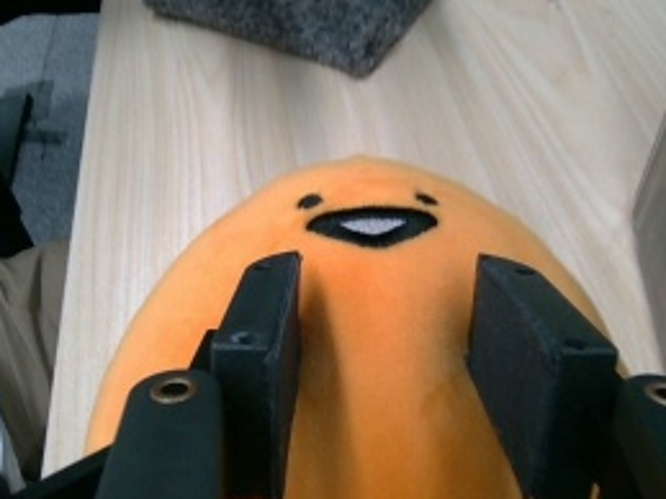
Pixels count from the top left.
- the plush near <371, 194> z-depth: 106 millimeters
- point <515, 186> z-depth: 242 millimeters
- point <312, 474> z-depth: 75 millimeters
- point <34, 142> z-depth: 1274 millimeters
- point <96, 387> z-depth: 208 millimeters
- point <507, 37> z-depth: 298 millimeters
